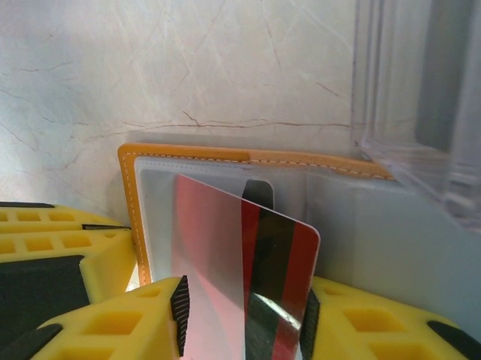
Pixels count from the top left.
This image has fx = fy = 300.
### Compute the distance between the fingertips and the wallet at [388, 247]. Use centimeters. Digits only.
4.5

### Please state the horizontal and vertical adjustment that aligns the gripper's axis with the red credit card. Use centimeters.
right 0.1, up 1.3

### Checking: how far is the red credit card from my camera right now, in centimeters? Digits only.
8.9

